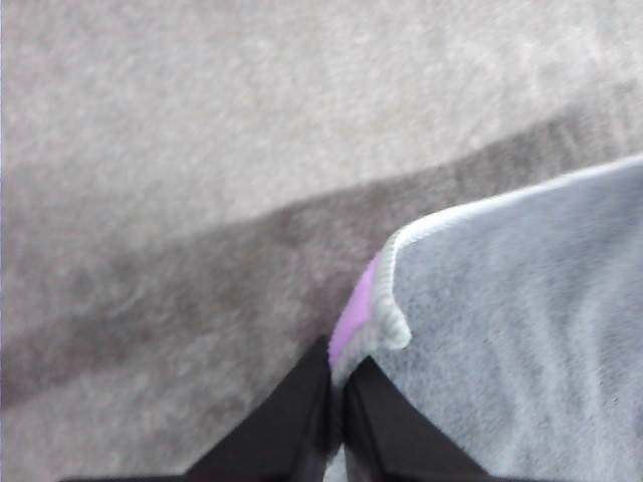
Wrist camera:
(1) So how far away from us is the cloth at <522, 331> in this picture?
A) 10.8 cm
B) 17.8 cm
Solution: B)
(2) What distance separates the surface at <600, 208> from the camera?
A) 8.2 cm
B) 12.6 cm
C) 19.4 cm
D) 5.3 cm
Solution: C)
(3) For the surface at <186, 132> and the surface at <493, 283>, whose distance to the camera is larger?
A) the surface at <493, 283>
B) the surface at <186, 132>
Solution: A)
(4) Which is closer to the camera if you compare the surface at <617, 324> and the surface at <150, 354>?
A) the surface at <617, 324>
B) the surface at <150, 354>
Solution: B)
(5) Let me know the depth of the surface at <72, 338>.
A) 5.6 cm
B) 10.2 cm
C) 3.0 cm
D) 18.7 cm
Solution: B)
